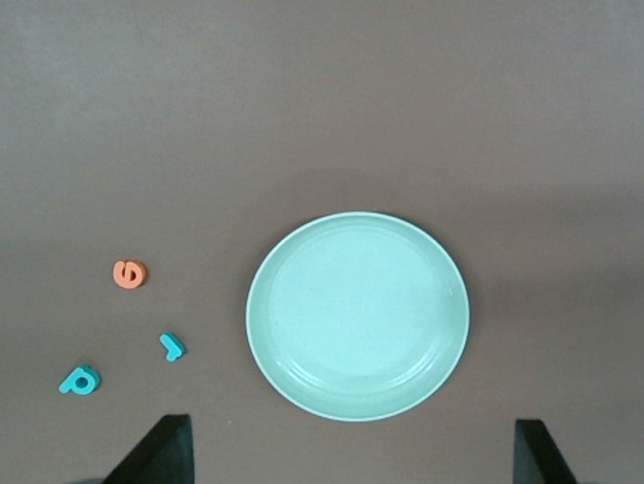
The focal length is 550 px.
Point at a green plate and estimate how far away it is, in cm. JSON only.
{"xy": [359, 315], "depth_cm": 51.0}
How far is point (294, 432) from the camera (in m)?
0.535
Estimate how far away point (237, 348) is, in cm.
51.3
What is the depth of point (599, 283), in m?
0.518
